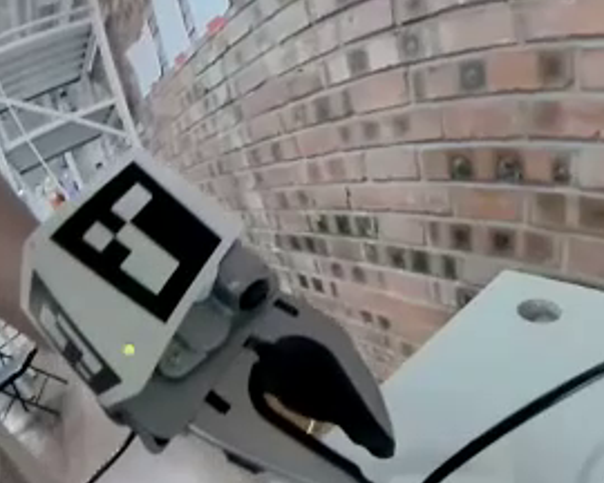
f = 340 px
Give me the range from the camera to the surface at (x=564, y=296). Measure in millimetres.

359mm

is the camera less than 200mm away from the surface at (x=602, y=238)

No

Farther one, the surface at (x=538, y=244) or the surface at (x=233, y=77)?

The surface at (x=233, y=77)

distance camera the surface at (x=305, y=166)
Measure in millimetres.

800mm

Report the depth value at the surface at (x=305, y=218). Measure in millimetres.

884mm

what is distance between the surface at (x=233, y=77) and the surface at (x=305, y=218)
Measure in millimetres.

403mm

